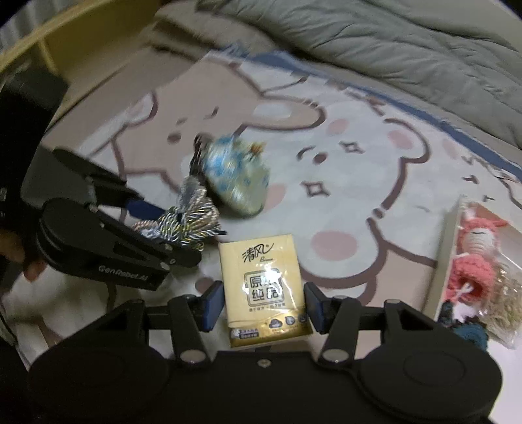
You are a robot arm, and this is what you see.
The span of the yellow tissue pack near (x=262, y=277) from edge to edge is 4.4 cm.
The distance between the lens and the pink crocheted doll near (x=472, y=257) is 18.5 cm.
